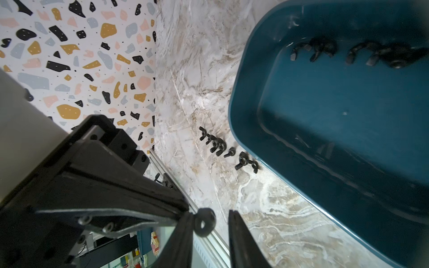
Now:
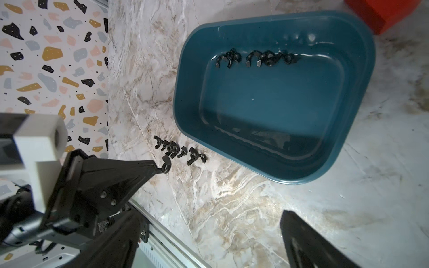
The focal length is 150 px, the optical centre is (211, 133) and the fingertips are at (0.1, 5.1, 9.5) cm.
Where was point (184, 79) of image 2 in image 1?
[246, 75]
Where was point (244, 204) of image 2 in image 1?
[302, 234]
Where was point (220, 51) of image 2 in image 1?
[301, 36]
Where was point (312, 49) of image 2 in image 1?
out of view
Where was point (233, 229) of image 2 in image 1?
[282, 252]
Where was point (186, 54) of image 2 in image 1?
[255, 40]
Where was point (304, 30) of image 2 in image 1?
out of view
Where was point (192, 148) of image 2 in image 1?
[242, 153]
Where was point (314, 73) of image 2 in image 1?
out of view
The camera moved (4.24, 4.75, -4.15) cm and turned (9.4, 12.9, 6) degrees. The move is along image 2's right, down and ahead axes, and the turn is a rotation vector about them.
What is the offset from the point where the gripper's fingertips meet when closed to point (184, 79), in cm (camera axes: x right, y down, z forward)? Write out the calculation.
Match in image 1: (246, 75)
Lens distortion: small
Without the rotation = (246, 75) rotated by (-9.4, -12.9, -6) degrees = (206, 101)
Shift in x = 206 - 184 = 22 px
Pixels from centre = 206 - 211 = -5 px
Depth = (focal length * move right - pixels from centre * move ahead) / shift = (150 * 4.24 - (-5) * (-4.15)) / 22 = (636 - 20.75) / 22 = 615.25 / 22 = 28.0 cm
Right of the camera: about -5.0 cm
Down from the camera: about -9.2 cm
Offset = (right, down, depth) - fingertips = (-5.0, -9.2, 28.0) - (0.1, 5.1, 9.5) = (-5.1, -14.3, 18.5) cm
If I closed now, would that point be between the fingertips? no
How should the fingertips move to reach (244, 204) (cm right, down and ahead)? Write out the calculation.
Match in image 1: (302, 234)
Lens distortion: small
Without the rotation = (302, 234) rotated by (-9.4, -12.9, -6) degrees = (279, 250)
Shift in y = 250 - 204 = 46 px
Pixels from centre = 250 - 133 = 117 px
Depth = (focal length * move down - pixels from centre * move ahead) / shift = (150 * 4.75 - 117 * (-4.15)) / 46 = (712.5 - (-485.55)) / 46 = 1198.05 / 46 = 26.0 cm
Right of the camera: about 5.7 cm
Down from the camera: about 11.6 cm
Offset = (right, down, depth) - fingertips = (5.7, 11.6, 26.0) - (0.1, 5.1, 9.5) = (5.6, 6.5, 16.5) cm
If I closed now, would that point be between the fingertips? no
